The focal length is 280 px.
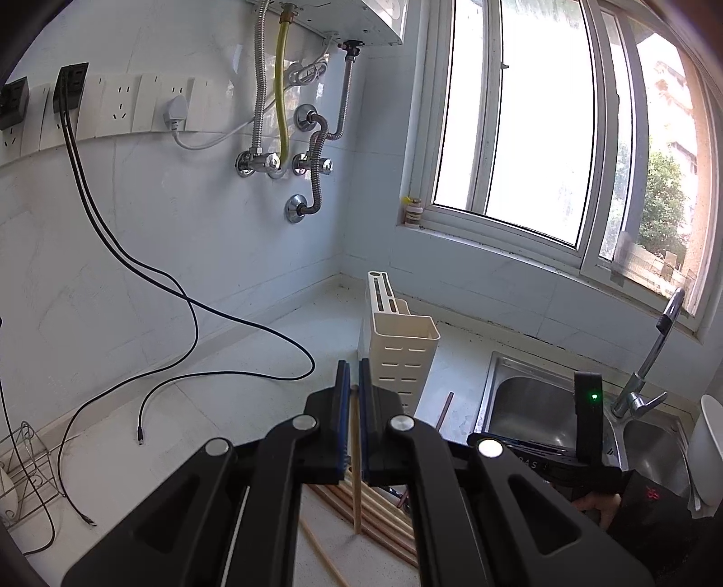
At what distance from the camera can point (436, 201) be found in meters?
0.73

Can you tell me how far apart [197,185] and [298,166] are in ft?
0.77

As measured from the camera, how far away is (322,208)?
2.142 feet

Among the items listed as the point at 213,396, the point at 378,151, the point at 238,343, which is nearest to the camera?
the point at 213,396

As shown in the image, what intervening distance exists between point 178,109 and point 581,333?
0.91 m

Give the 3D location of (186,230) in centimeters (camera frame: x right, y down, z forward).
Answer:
(-26.7, -11.4, 36.7)

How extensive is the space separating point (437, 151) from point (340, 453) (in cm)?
76.0

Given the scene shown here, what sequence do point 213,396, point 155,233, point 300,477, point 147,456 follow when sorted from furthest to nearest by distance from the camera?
point 213,396 → point 155,233 → point 147,456 → point 300,477

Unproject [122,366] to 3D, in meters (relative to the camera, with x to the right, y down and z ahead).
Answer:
(-0.370, 0.099, 0.315)

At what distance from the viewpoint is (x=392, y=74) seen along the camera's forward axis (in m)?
0.54

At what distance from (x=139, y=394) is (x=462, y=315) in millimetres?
732

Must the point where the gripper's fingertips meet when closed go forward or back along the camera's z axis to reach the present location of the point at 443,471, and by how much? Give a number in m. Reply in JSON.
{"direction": "back", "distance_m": 0.073}

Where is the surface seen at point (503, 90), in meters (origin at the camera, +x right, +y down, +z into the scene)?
(0.406, -0.591, 0.521)

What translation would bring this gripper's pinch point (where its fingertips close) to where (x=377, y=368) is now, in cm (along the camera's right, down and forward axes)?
(2.4, 4.2, 19.4)

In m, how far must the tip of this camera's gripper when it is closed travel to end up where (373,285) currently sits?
0.31

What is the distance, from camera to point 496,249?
63.7cm

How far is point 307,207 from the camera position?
21.72 inches

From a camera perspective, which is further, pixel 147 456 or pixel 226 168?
pixel 226 168

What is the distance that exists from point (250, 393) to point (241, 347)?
0.429 ft

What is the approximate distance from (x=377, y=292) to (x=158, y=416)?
394mm

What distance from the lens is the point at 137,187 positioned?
264mm

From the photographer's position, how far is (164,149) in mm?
275

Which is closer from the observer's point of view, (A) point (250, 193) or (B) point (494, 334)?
(A) point (250, 193)

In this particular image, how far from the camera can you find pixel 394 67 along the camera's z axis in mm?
532

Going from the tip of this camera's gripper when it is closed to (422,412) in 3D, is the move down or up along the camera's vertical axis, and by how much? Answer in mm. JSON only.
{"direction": "down", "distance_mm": 140}

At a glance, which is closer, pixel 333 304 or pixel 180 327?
pixel 180 327

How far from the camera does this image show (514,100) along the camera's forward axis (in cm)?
51.9
